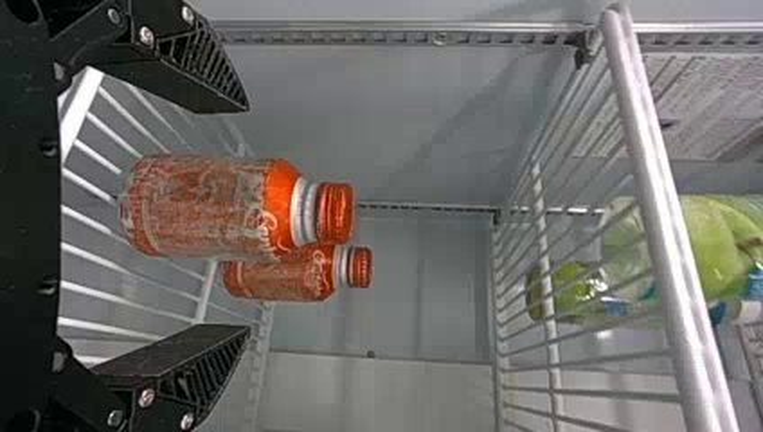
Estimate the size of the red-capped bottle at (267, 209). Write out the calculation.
Real span ≈ 13.6 cm
Edges: (119, 204), (353, 213)
Span in the image = √((353 − 119)² + (213 − 204)²) = 234 px
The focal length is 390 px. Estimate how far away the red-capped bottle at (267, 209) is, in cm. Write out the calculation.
Distance from the camera = focal length × real span / span in the image = 390 × 13.6 / 234 = 22.7 cm
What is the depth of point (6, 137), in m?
0.070
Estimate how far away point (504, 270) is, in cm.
48.9
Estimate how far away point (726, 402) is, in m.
0.135
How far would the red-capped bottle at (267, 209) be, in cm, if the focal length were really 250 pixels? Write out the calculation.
Distance from the camera = focal length × real span / span in the image = 250 × 13.6 / 234 = 14.5 cm
